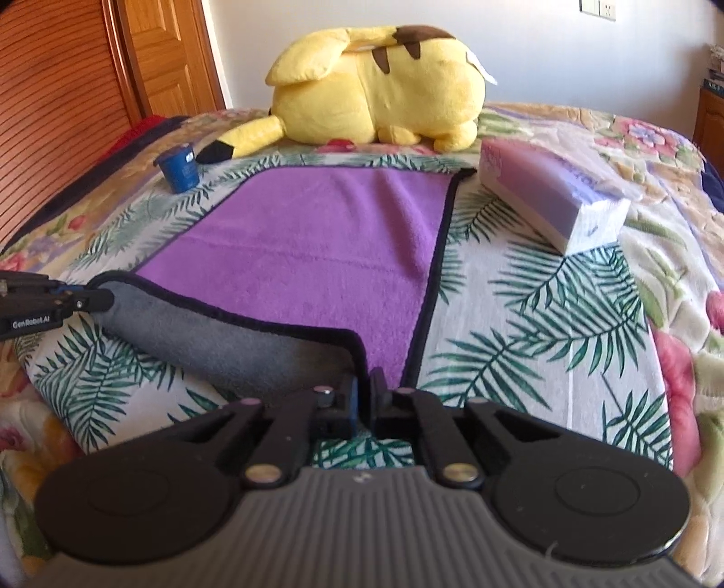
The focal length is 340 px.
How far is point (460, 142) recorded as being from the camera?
1.613 ft

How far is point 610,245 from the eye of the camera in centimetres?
26.5

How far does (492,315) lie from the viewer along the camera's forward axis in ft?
0.726

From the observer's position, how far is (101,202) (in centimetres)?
49.7

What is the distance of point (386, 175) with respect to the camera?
0.367 m

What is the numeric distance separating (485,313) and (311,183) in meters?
0.267

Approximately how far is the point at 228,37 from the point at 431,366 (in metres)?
1.994

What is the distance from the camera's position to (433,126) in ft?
1.588

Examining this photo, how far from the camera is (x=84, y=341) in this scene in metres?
0.240

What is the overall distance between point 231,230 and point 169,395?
19.1 centimetres

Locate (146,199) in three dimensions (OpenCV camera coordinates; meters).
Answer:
(-0.357, -0.160, 0.450)

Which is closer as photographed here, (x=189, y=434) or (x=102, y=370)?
(x=189, y=434)

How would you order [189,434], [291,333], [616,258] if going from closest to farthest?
1. [189,434]
2. [291,333]
3. [616,258]

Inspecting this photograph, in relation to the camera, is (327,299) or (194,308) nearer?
(194,308)

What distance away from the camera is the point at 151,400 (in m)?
0.191

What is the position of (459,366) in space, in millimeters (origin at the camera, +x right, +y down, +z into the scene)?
(58, 42, 195)

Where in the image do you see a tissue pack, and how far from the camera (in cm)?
(552, 199), 24.9 cm

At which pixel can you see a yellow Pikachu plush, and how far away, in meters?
[376,86], 0.472 meters

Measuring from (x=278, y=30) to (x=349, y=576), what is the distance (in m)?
1.879
